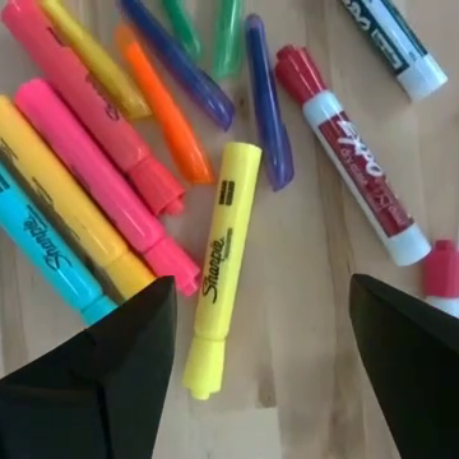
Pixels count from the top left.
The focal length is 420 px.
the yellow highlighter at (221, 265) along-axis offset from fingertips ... 7.7 centimeters
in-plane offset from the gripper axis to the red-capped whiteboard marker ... Right by 4.9 centimeters; up by 1.9 centimeters
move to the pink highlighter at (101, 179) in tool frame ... Left by 7.0 centimeters; up by 0.9 centimeters; forward by 8.8 centimeters
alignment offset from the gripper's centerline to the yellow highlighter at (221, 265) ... Left by 1.5 centimeters; down by 2.8 centimeters
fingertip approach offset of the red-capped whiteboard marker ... 10.2 centimeters
